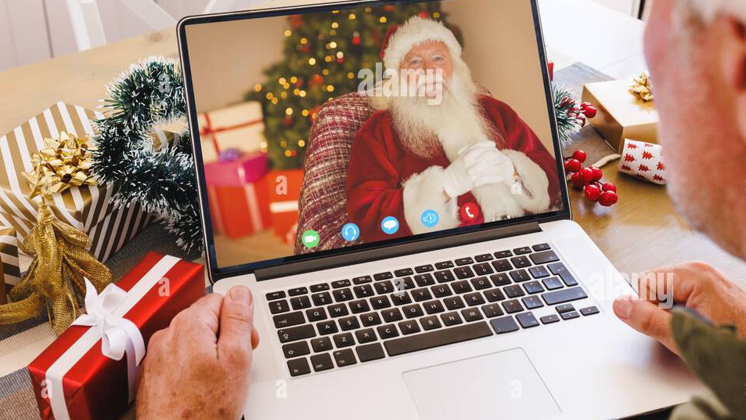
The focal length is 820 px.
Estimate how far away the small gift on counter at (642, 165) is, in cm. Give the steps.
Edges: (619, 163), (664, 163)
Real span ~ 5.5 cm
Span in pixels = 664 - 619 = 45 px
Depth = focal length * real span / span in pixels = 820 * 5.5 / 45 = 100.2 cm
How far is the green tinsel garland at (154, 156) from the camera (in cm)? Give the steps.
Edges: (162, 56), (188, 256)
Real span ~ 20.9 cm
Span in pixels = sqrt((188 - 162)**2 + (256 - 56)**2) = 202 px
Depth = focal length * real span / span in pixels = 820 * 20.9 / 202 = 84.8 cm
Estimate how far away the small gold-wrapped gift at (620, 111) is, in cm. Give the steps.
Edges: (601, 81), (620, 153)
Real span ~ 9.5 cm
Span in pixels = sqrt((620 - 601)**2 + (153 - 81)**2) = 74 px
Depth = focal length * real span / span in pixels = 820 * 9.5 / 74 = 105.3 cm
